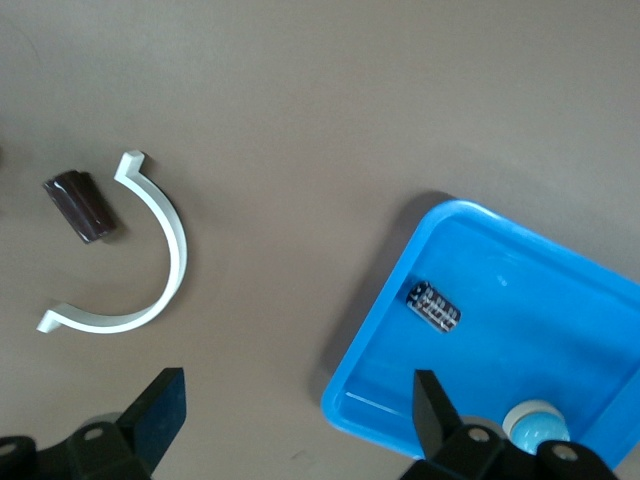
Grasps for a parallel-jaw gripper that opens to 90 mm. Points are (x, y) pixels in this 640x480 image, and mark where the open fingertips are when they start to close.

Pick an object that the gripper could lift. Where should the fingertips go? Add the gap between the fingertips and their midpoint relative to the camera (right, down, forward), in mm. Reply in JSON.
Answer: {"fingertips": [[412, 318], [448, 283]], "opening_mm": 50, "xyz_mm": [106, 56, 383]}

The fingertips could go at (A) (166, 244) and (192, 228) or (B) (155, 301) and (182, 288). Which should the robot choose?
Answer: A

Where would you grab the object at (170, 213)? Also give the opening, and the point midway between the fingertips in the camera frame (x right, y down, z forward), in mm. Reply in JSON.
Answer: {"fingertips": [[160, 278], [188, 294]], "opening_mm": 30, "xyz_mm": [-145, 41, 377]}

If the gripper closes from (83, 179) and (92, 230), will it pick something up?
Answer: No

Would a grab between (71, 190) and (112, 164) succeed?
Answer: No

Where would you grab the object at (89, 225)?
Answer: [[63, 159], [119, 243]]

